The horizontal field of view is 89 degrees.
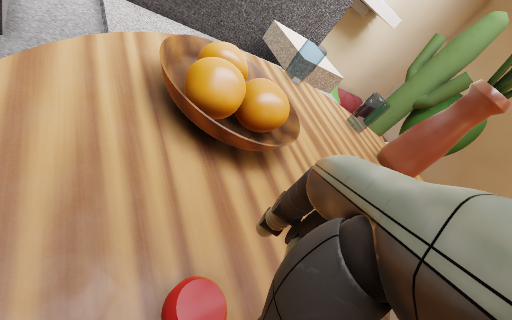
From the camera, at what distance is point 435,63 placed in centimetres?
163.8

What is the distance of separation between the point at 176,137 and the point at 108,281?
194 millimetres

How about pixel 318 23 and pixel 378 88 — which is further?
pixel 378 88

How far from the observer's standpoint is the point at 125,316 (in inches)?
7.86

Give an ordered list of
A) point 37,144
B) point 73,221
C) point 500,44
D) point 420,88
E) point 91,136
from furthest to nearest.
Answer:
point 500,44 → point 420,88 → point 91,136 → point 37,144 → point 73,221

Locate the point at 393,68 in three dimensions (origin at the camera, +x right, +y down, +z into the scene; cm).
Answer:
(124.3, -82.7, 236.2)

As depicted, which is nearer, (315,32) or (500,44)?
(315,32)

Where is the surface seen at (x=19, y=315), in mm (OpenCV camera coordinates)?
(-153, 101, 169)

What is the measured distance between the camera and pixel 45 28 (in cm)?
64.7

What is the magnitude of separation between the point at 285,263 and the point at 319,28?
142.4 cm

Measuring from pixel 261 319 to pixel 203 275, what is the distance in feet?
0.547

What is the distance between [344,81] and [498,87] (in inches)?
67.52

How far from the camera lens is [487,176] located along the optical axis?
2055 millimetres

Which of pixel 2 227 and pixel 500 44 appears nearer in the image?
pixel 2 227

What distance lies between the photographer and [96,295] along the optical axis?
0.198 m

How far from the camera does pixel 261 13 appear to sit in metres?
1.124

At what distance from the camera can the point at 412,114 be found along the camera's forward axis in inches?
72.27

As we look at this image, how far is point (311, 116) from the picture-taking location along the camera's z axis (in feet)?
2.271

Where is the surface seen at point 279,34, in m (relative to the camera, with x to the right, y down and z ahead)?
(0.097, -0.520, 1.082)

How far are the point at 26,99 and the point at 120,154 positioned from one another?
104mm

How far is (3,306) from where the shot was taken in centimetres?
16.8

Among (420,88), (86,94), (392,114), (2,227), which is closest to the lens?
(2,227)

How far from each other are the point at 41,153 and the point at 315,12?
4.220ft
